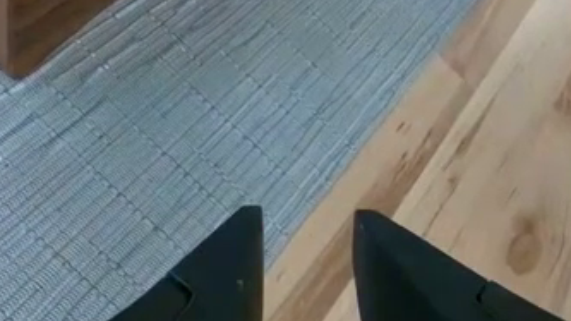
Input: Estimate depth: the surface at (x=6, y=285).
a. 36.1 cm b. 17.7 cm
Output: b.
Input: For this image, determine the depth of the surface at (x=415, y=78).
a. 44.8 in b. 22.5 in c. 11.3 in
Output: c.
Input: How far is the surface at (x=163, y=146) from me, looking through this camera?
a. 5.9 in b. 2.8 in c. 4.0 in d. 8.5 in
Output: d.
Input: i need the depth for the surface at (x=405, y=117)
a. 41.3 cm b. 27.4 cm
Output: b.
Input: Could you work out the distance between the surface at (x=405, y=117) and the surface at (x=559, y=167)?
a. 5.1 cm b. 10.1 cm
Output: b.
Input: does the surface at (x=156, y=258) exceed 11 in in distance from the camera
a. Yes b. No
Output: b.
